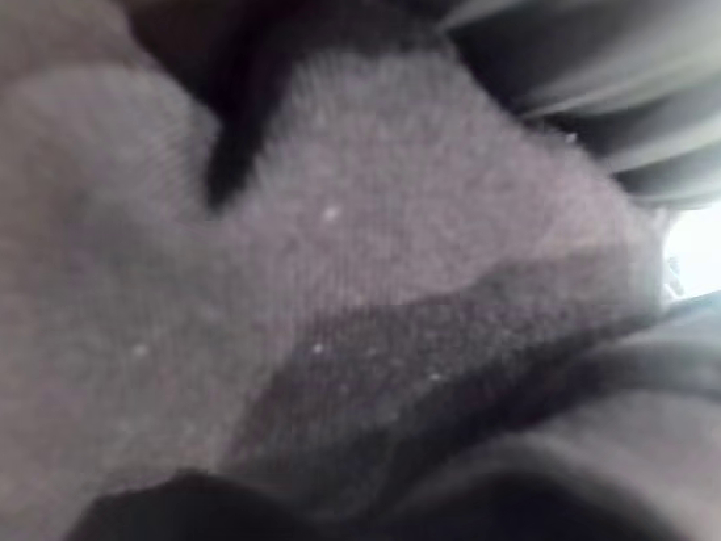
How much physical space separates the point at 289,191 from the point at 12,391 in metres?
0.047

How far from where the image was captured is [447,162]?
0.075 m

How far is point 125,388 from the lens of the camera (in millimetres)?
61

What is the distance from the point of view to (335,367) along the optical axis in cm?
6.7

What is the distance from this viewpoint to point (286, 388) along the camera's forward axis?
0.217 feet

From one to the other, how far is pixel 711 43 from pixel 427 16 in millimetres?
51

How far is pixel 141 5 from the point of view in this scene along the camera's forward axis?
0.216ft

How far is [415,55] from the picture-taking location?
0.074 meters

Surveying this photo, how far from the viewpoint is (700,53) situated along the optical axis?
70 mm

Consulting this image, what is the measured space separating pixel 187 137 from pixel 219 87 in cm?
1.1

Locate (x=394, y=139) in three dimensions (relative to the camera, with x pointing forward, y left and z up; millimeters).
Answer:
(73, -6, 23)

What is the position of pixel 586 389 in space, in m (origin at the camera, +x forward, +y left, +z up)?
(0.065, -0.039, -0.020)

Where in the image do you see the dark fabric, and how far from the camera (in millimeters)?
(284, 297), 67 millimeters

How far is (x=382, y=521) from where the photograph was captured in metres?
0.057

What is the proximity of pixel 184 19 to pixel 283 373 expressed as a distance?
0.058 m
